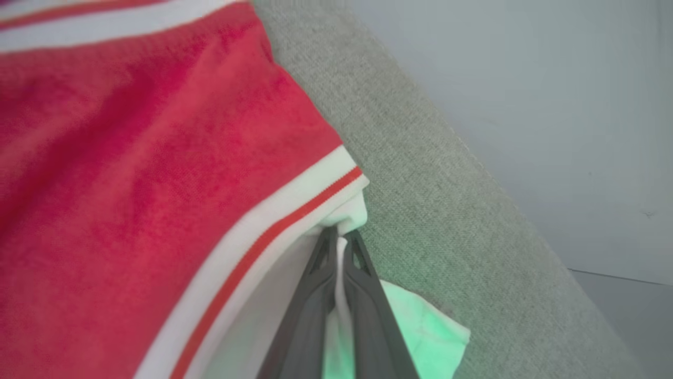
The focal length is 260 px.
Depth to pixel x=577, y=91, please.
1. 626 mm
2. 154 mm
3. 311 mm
2

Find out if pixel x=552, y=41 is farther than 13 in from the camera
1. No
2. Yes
1

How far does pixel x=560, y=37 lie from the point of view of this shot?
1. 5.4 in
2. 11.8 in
1

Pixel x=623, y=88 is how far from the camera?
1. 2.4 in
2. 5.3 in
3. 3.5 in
2

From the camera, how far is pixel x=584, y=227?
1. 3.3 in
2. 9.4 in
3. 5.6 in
2

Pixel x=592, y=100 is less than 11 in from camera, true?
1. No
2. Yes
2

